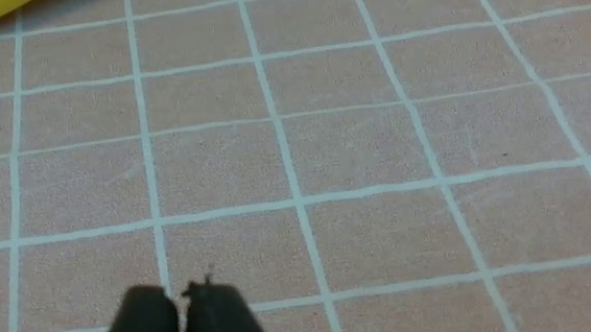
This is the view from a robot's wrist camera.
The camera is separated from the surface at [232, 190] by thirty-two centimetres.
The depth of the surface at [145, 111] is thirty-five centimetres.
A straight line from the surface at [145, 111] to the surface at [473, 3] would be fourteen centimetres long.
